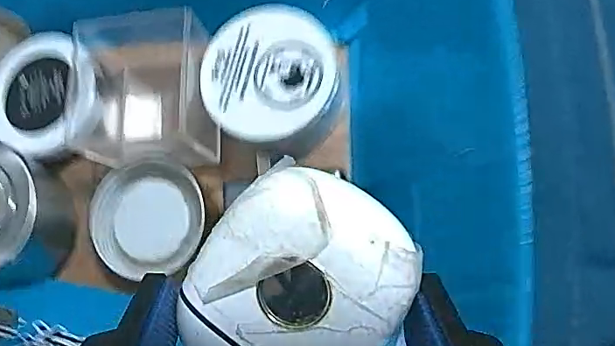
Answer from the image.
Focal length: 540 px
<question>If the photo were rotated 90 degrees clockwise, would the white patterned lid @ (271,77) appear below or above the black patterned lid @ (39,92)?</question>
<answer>below</answer>
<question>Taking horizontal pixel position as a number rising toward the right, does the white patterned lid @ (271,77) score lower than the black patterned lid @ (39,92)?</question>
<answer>no</answer>
